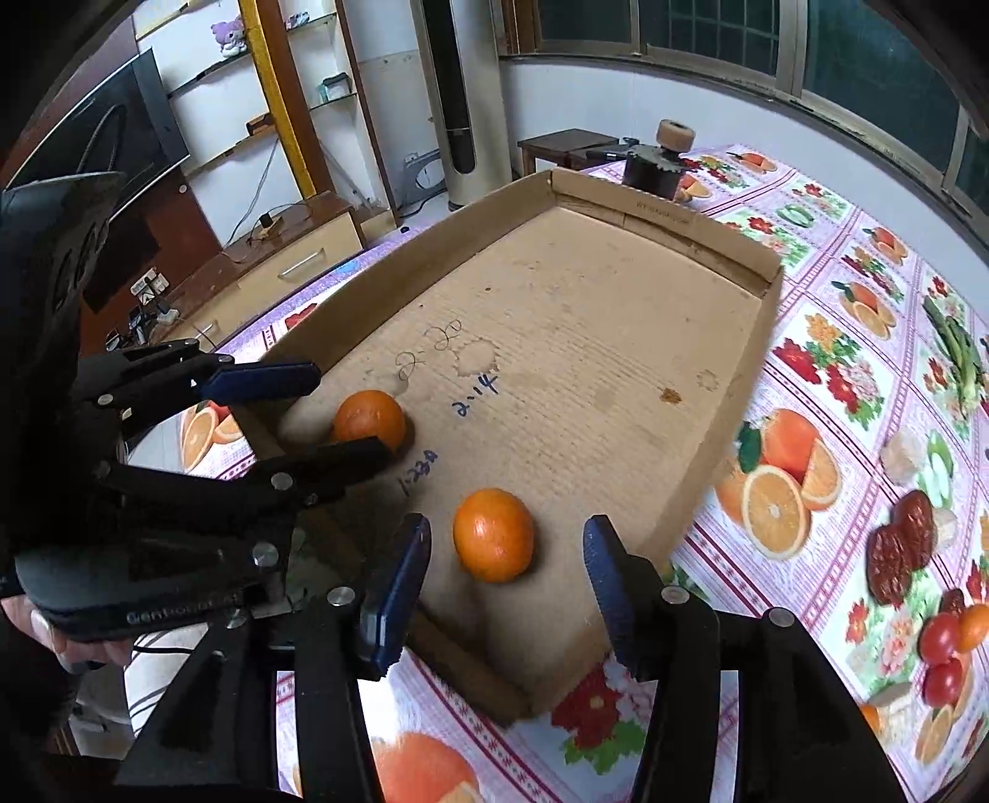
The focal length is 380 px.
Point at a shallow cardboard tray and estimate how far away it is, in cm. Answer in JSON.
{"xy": [619, 316], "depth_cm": 21.4}
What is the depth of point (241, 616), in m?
0.062
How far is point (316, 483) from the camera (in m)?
0.111
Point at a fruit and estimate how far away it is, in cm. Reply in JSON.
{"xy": [492, 522], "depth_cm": 12.5}
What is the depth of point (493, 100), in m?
1.324
